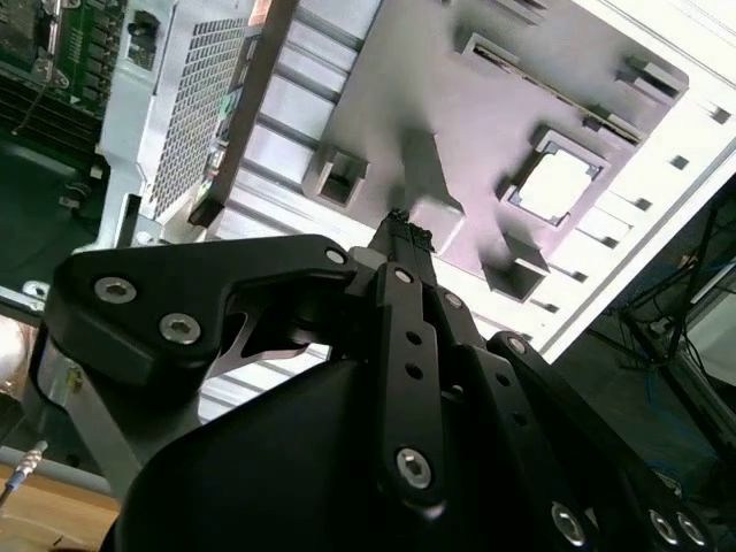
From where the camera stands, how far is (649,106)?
1.073 ft

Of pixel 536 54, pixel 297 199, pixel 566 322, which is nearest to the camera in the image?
pixel 536 54

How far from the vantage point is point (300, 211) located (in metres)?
0.391

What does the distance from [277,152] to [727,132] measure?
0.344 m

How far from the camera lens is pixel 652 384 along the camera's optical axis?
1.573 m

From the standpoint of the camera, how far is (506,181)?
0.361m

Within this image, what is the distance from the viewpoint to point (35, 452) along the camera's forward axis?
0.541 m

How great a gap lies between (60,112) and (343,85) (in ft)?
0.689

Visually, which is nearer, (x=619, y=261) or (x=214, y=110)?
(x=214, y=110)

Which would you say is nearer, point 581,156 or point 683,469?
point 581,156

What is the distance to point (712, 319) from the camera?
1.259 m

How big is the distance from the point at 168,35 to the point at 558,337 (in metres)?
0.413

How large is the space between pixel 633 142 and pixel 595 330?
46.73 inches

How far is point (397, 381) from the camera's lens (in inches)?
3.09

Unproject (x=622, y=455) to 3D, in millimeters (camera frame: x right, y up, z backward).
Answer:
(52, -37, -91)

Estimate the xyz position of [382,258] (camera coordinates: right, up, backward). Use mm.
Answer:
(5, 5, -137)

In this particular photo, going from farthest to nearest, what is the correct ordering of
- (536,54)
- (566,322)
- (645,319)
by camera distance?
(645,319) → (566,322) → (536,54)

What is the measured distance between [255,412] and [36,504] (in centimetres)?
106.4

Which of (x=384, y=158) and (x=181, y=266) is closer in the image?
(x=181, y=266)

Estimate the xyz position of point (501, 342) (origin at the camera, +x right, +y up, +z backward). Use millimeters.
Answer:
(35, -17, -117)

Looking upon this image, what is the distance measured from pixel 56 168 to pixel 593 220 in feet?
1.433

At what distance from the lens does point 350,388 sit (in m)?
0.082

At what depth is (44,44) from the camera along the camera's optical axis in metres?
0.309
